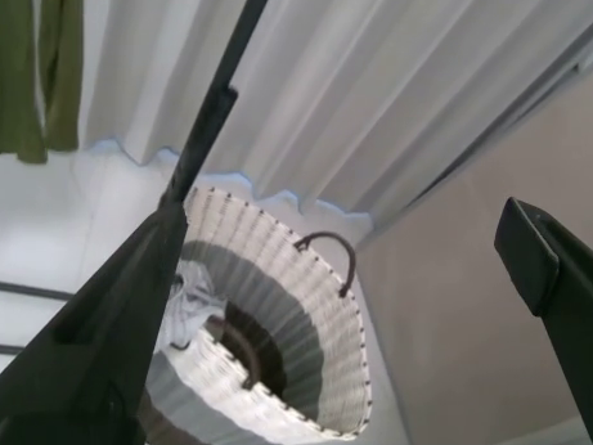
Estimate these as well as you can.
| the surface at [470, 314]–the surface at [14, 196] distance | 1.24 m |
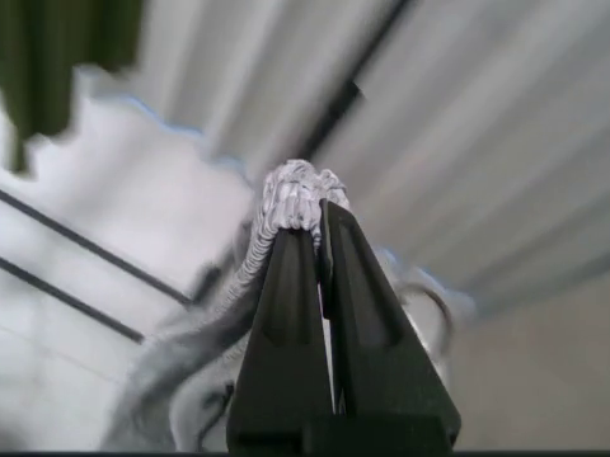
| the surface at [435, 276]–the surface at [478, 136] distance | 0.59 m |
